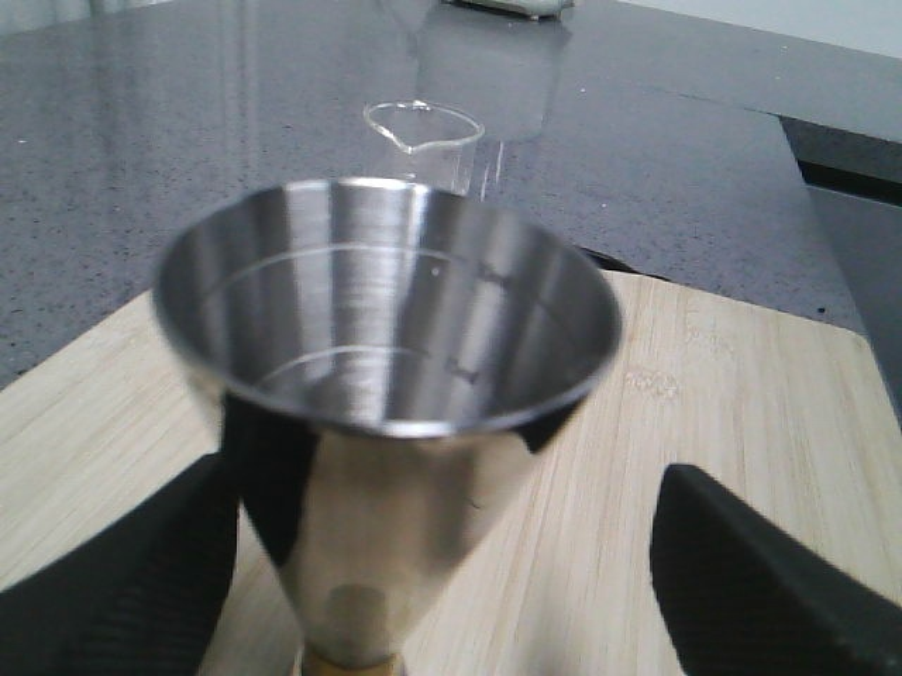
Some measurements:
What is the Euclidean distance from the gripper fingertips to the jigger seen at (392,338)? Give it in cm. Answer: 3.2
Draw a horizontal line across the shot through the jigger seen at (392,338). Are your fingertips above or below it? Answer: below
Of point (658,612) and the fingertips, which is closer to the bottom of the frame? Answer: point (658,612)
